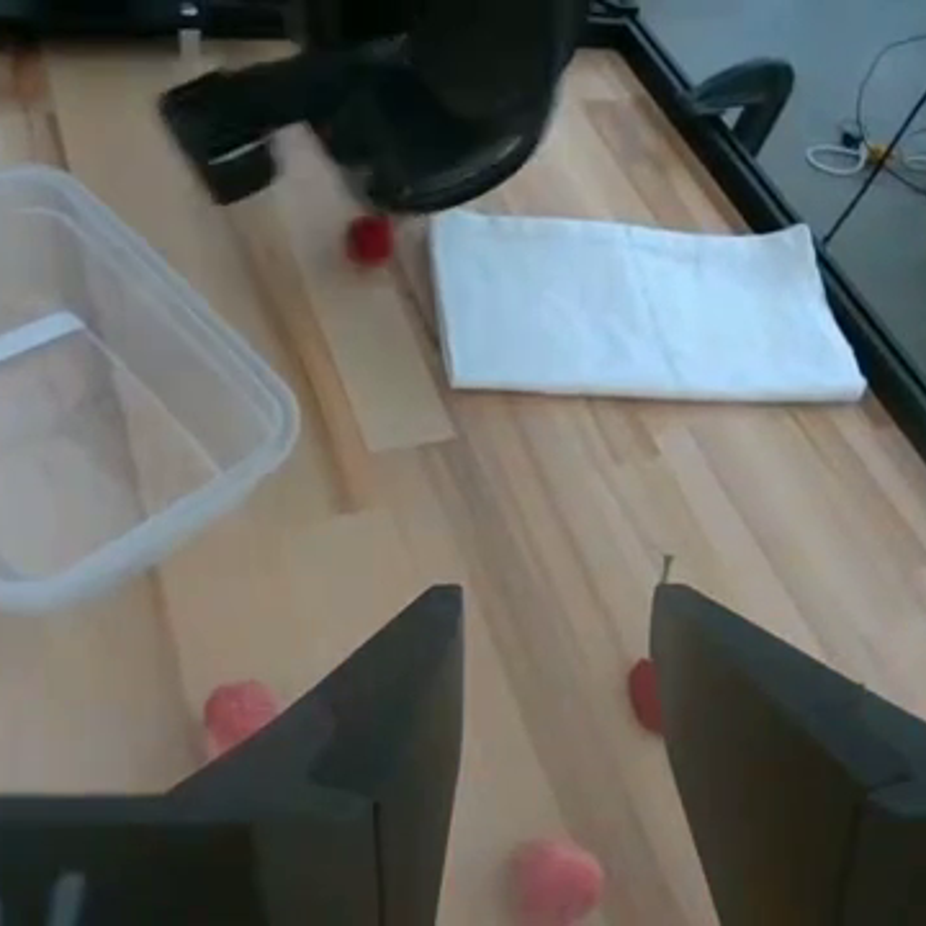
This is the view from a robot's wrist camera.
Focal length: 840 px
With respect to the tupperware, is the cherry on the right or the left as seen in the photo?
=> right
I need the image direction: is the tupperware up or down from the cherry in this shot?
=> down
